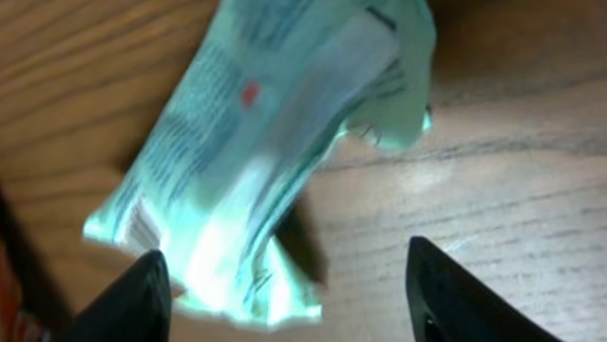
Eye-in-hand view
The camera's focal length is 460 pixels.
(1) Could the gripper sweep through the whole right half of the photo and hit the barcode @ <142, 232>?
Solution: no
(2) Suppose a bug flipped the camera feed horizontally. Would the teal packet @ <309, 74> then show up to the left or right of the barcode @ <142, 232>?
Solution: left
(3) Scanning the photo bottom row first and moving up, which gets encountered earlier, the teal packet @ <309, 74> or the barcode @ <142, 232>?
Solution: the barcode
